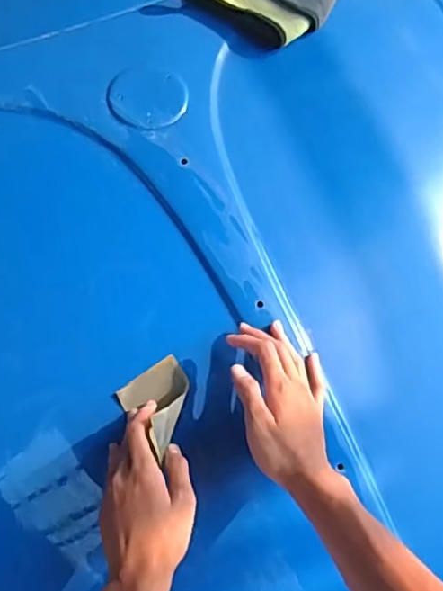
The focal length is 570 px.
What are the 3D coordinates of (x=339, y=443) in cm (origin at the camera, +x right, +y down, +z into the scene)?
(12.1, 15.2, 58.9)

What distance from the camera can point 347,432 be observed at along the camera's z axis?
1.946ft

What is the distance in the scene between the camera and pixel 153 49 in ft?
2.262

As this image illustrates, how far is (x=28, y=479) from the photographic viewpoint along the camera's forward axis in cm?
56.2

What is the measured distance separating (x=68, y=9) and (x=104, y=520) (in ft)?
1.932

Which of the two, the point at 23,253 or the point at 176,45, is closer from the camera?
the point at 23,253

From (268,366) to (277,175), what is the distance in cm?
24.0

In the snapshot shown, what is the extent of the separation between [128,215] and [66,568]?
0.360 m

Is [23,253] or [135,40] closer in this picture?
[23,253]

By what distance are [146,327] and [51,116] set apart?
0.269 m

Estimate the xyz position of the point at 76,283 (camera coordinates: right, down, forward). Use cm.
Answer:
(-15.2, -1.2, 59.3)

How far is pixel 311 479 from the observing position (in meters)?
0.469

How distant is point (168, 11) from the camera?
0.710m

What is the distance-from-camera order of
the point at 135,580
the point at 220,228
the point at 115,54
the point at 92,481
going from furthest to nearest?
the point at 115,54, the point at 220,228, the point at 92,481, the point at 135,580

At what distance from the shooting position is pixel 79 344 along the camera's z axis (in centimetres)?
58.4

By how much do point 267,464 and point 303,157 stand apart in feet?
1.181

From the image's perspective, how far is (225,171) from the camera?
0.644m

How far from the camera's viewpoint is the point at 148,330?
23.17 inches

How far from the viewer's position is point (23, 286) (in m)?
0.596

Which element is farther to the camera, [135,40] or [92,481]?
[135,40]

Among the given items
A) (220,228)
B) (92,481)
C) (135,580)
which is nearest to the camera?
(135,580)

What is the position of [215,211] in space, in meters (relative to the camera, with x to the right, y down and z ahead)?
(-0.007, -0.092, 0.624)

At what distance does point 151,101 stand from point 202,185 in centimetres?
12.4
